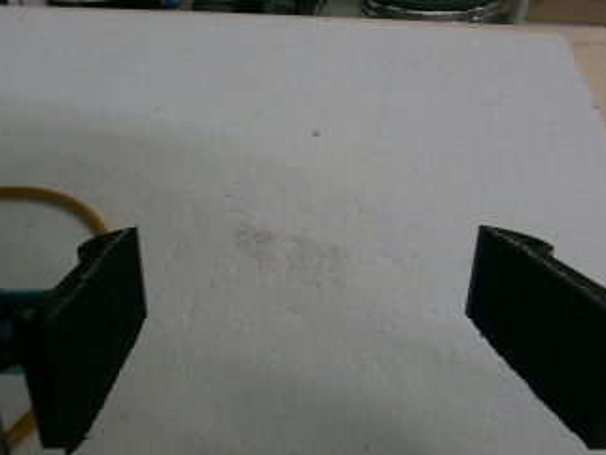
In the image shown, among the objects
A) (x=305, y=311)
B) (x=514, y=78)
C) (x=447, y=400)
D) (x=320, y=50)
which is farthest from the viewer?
(x=320, y=50)

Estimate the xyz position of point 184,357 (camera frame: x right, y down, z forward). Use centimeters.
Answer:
(-4.3, 4.7, 14.4)

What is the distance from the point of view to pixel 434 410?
0.440 ft

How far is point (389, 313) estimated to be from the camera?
0.523 feet

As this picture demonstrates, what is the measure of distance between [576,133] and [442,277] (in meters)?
0.144

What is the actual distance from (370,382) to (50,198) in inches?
7.04

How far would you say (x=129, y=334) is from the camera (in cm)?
8.6

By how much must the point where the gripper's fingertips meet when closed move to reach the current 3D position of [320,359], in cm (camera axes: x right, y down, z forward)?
(0.8, 4.0, 3.3)

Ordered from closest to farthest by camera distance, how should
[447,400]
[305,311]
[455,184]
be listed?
[447,400] → [305,311] → [455,184]

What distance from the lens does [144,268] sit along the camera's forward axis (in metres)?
0.173

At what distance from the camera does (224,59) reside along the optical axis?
33.2cm

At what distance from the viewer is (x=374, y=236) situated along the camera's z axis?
0.188m

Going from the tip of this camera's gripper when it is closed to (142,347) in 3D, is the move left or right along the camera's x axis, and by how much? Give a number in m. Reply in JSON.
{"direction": "left", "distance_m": 0.057}

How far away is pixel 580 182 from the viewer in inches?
8.46

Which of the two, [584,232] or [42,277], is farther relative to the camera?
[584,232]

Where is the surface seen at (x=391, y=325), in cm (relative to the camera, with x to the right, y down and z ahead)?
(3.2, 3.6, 15.6)

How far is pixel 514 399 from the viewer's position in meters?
0.137

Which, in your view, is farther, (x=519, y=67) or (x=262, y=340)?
(x=519, y=67)

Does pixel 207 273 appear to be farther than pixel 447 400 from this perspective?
Yes

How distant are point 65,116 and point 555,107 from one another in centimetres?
31.8

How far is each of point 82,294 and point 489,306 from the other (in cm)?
8.3

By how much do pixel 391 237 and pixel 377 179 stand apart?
0.042 m

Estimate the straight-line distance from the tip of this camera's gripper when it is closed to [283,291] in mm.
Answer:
57

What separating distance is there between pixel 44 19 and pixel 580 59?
52.4 centimetres

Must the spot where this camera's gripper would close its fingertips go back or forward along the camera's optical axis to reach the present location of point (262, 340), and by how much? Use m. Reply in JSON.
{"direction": "forward", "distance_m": 0.037}

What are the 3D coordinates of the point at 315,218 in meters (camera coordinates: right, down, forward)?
(0.005, -0.004, 0.196)

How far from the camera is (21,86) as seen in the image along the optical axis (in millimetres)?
305
